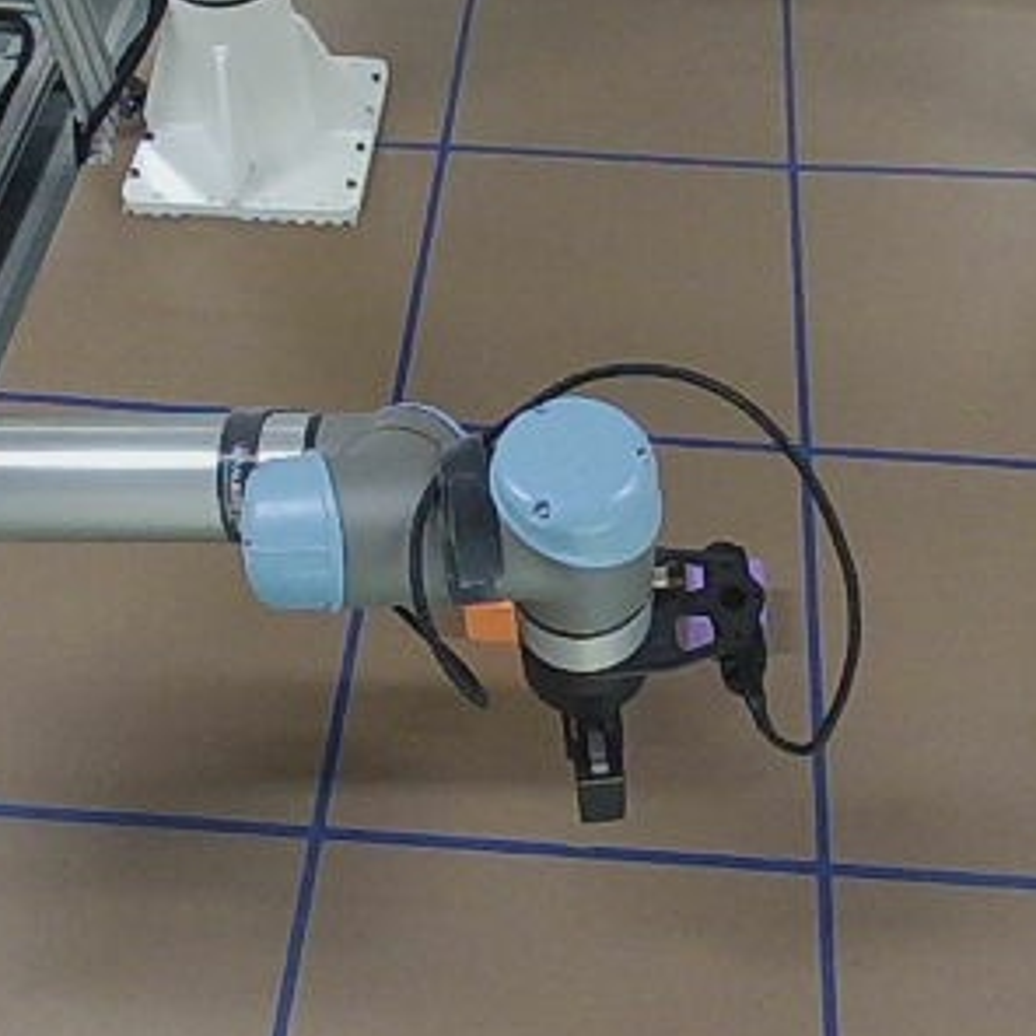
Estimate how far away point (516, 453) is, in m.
0.578
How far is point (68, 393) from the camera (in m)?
1.268
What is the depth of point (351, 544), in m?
0.589
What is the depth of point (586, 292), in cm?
135.0
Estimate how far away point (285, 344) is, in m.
1.305
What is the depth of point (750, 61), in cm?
157.0
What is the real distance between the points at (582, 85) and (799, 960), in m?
1.018
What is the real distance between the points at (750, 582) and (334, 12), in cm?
119.0
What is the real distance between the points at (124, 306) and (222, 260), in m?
0.112
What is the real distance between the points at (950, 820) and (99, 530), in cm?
68.7
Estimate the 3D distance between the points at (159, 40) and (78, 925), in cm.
88.8
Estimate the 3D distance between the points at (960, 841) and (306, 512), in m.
0.662
